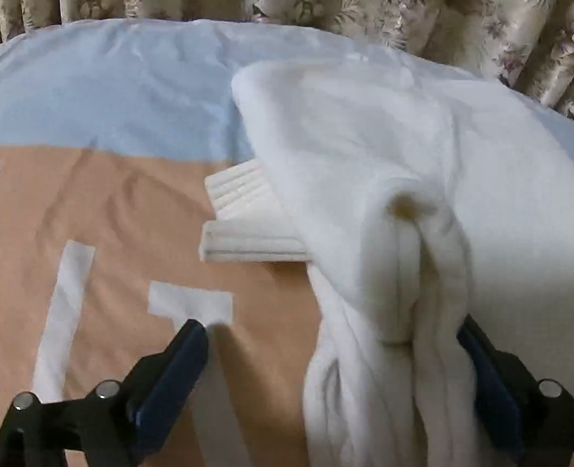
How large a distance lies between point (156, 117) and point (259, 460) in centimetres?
19.1

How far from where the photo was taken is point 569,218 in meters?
0.134

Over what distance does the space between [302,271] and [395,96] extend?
0.369 feet

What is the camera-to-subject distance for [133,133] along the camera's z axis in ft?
0.590

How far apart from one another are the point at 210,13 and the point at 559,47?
2.175 ft

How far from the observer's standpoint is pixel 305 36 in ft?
0.989

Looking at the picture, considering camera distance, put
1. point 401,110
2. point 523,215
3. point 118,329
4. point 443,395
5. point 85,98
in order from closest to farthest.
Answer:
point 443,395 → point 118,329 → point 523,215 → point 401,110 → point 85,98

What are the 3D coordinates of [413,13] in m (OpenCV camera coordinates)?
(0.181, -0.330, 0.396)

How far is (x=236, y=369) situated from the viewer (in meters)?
0.111

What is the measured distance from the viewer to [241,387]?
10.7 cm

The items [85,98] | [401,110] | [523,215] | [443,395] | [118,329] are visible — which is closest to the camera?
[443,395]

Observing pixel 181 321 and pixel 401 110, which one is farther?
pixel 401 110

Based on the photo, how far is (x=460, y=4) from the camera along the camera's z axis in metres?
0.438

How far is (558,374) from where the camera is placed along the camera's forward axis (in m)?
0.098

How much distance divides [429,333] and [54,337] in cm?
13.4

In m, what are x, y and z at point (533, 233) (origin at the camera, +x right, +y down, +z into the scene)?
(0.116, 0.001, 0.128)

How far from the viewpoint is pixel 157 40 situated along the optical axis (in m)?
0.261

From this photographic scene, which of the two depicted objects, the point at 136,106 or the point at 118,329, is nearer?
the point at 118,329

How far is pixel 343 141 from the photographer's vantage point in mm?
137

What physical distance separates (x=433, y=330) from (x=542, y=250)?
87mm

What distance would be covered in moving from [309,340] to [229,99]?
0.164 metres

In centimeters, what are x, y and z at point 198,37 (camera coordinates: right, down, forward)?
(-9.0, -18.5, 27.2)

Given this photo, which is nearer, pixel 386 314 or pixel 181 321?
pixel 386 314
